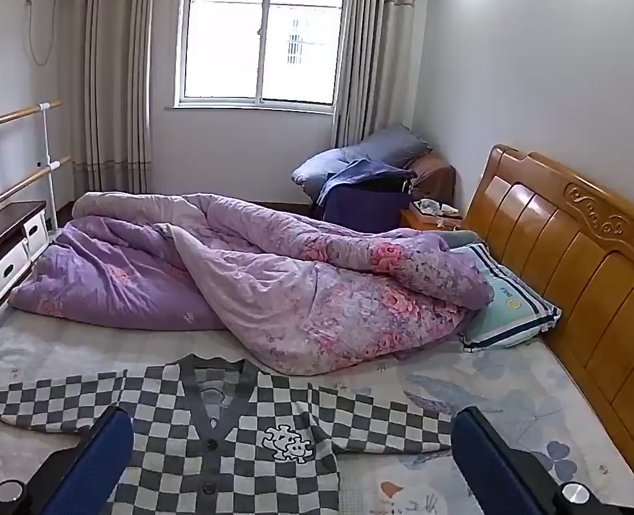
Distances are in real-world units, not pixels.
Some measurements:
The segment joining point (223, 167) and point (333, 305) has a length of 2.59 meters.
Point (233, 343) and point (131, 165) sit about 2.72 meters from each other.
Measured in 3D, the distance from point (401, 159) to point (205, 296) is 2.01 meters.
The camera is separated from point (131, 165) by 3.20 meters.
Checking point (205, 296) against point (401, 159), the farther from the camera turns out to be point (401, 159).
